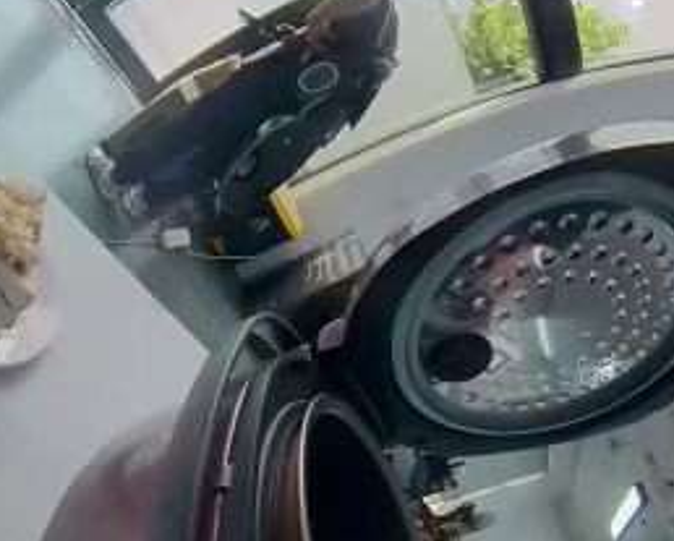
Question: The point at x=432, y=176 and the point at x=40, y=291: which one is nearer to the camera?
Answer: the point at x=40, y=291

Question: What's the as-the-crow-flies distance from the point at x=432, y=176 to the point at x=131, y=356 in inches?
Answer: about 105.6 inches

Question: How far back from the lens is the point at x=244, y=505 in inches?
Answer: about 4.2 inches

